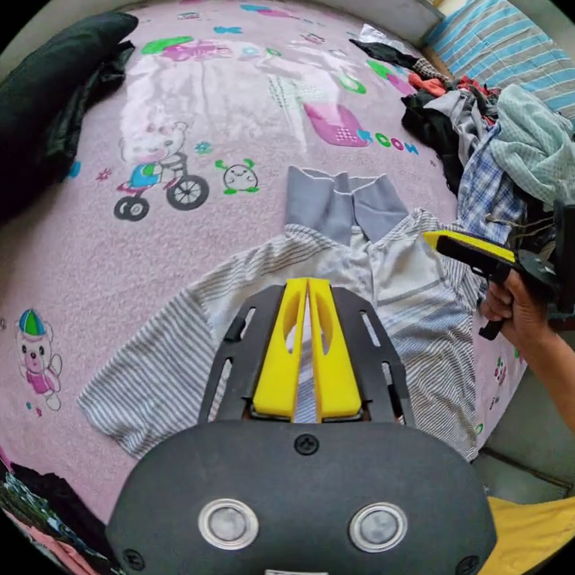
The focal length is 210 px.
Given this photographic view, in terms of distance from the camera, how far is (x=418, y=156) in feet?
1.505

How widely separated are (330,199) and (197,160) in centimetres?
22.8

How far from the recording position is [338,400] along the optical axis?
63 mm

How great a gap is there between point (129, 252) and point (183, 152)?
0.184 meters

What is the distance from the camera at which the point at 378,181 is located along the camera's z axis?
368 mm

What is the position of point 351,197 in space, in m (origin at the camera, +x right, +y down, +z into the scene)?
(0.112, -0.158, 0.340)

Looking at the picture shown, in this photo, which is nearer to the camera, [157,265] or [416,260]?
[157,265]

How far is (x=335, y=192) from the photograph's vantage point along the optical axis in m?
0.331

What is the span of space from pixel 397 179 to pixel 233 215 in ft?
1.259

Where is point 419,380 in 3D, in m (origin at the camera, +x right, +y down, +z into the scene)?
(0.259, 0.186, 0.344)

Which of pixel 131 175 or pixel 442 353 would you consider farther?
pixel 442 353

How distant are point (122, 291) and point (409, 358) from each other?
475 mm

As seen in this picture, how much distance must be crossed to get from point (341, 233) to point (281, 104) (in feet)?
1.043

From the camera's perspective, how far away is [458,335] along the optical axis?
0.395m

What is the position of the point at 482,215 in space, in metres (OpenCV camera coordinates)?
(0.544, -0.202, 0.413)

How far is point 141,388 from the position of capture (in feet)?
0.747

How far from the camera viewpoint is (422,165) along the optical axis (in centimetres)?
45.7

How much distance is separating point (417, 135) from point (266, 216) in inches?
23.47

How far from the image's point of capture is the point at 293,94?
360mm

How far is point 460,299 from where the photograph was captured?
0.410 metres

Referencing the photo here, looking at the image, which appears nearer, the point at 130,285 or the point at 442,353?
the point at 130,285
